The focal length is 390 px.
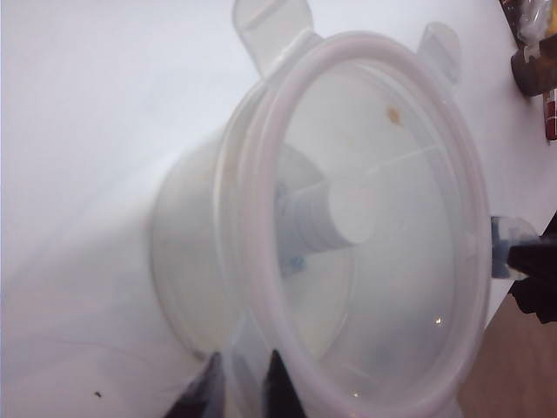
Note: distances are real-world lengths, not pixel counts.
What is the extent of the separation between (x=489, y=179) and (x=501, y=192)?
0.031 meters

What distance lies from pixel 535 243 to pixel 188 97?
0.198 m

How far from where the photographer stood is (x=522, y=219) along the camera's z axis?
49.3 centimetres

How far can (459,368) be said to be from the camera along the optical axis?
6.89 inches

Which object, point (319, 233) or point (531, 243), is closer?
point (319, 233)

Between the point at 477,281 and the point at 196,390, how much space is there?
0.163 metres

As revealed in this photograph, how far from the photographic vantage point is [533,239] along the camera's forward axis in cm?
21.3

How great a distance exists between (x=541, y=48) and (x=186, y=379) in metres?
0.620

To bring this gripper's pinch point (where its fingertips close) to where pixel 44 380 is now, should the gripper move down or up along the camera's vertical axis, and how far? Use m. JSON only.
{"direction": "down", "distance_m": 0.023}

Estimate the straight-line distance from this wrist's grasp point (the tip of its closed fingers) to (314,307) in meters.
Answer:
0.121

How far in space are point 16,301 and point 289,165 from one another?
13.6 cm

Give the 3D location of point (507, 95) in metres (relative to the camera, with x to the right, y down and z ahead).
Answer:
(0.306, -0.158, 0.547)

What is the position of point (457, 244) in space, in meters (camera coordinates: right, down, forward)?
(0.090, 0.018, 0.209)

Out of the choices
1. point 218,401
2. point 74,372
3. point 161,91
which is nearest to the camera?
point 218,401

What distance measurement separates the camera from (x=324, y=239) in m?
0.169

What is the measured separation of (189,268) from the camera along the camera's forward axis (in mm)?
186

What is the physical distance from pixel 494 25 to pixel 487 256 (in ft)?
1.646

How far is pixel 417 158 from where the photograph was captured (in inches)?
8.29

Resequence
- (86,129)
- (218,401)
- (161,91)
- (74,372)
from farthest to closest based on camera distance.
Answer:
1. (161,91)
2. (86,129)
3. (74,372)
4. (218,401)

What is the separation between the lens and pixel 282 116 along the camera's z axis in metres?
0.127

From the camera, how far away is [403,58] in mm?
174

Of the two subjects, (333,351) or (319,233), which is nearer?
(319,233)

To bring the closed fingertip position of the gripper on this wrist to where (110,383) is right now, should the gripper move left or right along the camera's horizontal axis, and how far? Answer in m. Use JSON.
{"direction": "left", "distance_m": 0.061}

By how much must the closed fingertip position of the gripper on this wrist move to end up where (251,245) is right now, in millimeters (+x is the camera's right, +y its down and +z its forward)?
(0, -28, 18)

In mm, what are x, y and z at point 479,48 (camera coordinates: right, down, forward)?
(247, -207, 508)

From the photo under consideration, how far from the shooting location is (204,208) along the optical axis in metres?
0.197

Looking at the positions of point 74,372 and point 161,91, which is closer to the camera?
point 74,372
